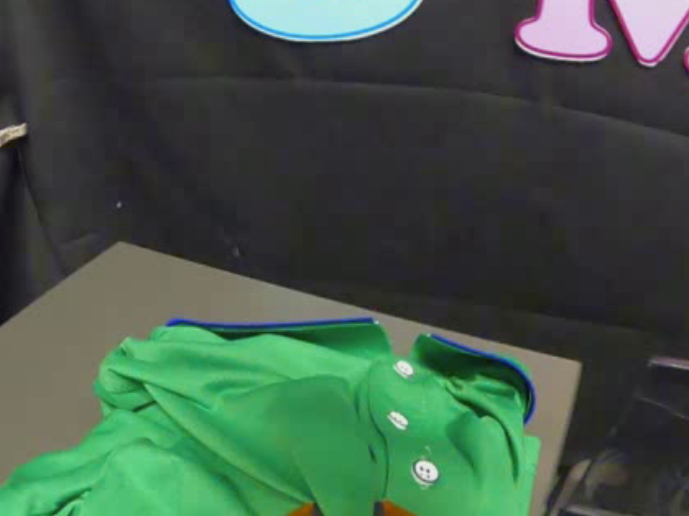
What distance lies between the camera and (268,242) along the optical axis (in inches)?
35.51

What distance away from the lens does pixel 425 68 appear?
0.637 m

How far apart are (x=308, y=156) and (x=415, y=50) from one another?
0.242m

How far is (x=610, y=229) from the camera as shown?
0.666 metres

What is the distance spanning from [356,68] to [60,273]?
0.768 m

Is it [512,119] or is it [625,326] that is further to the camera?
[625,326]

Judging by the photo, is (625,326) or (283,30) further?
(625,326)

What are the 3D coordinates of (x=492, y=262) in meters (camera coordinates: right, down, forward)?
(0.217, 0.005, 0.771)

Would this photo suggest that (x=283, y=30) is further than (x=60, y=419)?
Yes

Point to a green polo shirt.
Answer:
[260,431]

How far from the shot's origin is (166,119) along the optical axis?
2.677 feet

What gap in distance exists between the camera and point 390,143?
2.359ft

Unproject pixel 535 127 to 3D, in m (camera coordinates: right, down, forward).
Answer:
(0.238, -0.191, 0.631)

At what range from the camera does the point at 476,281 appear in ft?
2.633

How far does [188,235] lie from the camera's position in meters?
0.963

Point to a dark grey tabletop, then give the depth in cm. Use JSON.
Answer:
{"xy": [13, 416], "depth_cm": 26.8}

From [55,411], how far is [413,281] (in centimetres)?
64.2

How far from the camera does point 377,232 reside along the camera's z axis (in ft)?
2.667

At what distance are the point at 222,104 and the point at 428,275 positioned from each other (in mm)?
434
